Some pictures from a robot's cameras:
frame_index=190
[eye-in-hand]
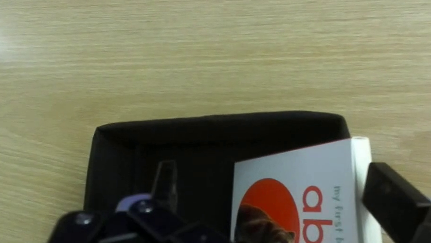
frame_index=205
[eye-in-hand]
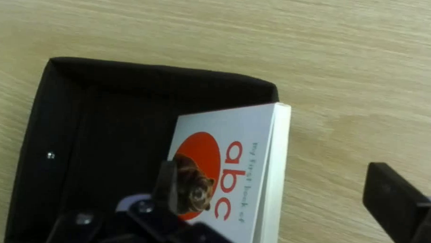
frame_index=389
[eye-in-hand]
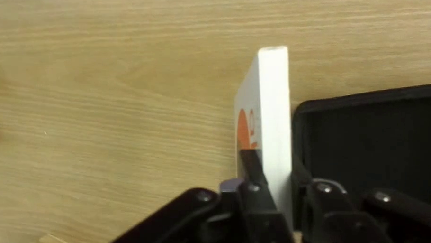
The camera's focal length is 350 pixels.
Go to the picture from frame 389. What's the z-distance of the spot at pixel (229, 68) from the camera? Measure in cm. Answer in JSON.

{"answer_cm": 37.5}

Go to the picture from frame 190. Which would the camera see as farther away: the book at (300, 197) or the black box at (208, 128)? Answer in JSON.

{"answer": "black box"}

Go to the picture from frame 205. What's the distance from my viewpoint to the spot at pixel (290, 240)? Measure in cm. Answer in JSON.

{"answer_cm": 25.9}

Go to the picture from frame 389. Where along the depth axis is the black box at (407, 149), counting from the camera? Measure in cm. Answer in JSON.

{"answer_cm": 33.2}

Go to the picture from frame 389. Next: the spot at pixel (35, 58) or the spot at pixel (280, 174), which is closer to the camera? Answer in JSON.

{"answer": "spot at pixel (280, 174)"}

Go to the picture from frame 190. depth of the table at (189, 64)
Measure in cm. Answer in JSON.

{"answer_cm": 30.8}

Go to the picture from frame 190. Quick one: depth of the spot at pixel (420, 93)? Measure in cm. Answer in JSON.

{"answer_cm": 24.8}

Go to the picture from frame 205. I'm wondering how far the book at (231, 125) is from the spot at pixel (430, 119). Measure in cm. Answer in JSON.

{"answer_cm": 15.6}

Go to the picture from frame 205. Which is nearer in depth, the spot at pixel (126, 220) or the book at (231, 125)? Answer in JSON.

{"answer": "spot at pixel (126, 220)"}

